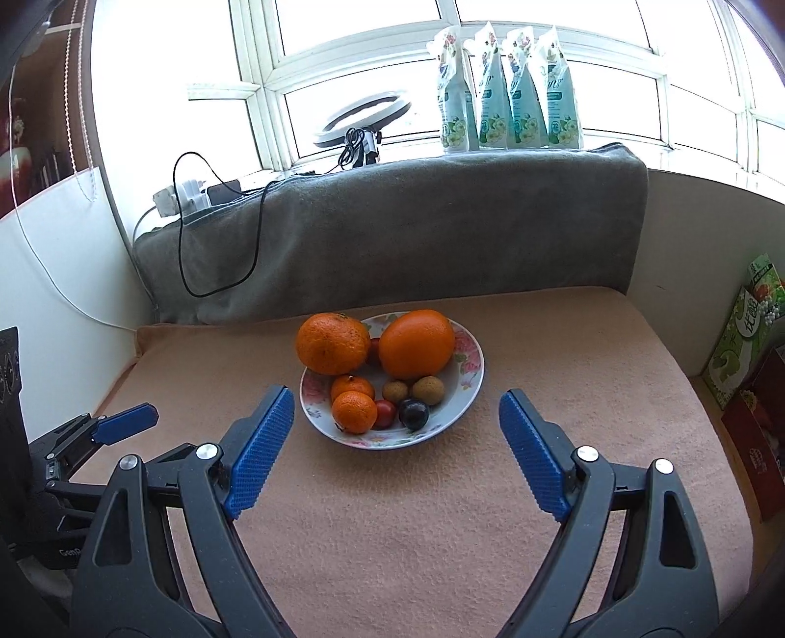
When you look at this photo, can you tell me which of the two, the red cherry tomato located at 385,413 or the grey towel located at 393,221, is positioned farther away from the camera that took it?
grey towel
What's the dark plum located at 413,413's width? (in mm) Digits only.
25
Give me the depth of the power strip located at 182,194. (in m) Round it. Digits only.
0.36
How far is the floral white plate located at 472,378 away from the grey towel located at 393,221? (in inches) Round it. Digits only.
7
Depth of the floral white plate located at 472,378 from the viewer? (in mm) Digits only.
255
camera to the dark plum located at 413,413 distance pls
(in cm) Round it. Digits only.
23
